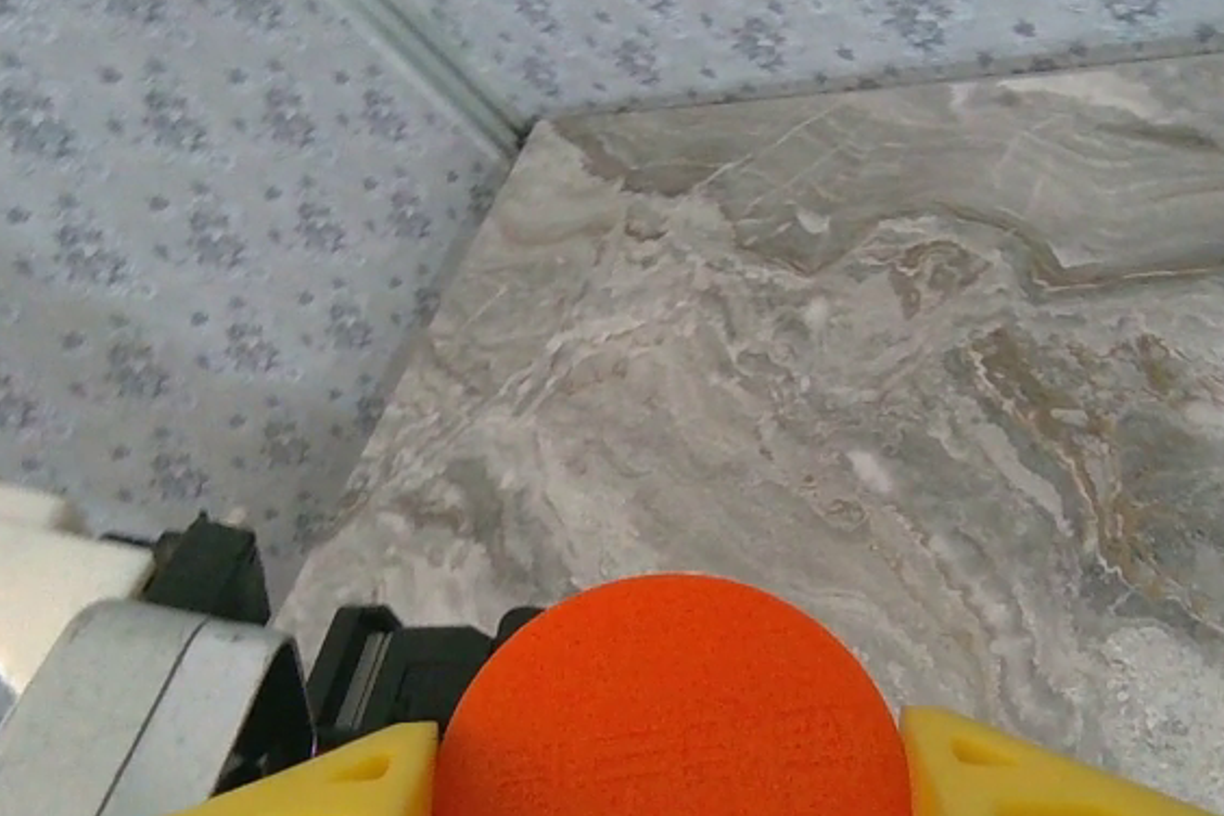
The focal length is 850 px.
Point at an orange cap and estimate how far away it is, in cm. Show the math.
Pixel: (676, 780)
Edges: (437, 770), (906, 770)
Size in the image = 906 - 437 = 469 px
Real size ~ 4.6 cm
Distance = focal length * real size / size in the image = 850 * 4.6 / 469 = 8.3 cm
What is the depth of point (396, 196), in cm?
76.0
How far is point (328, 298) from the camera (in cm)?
73.0
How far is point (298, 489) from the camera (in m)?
0.74
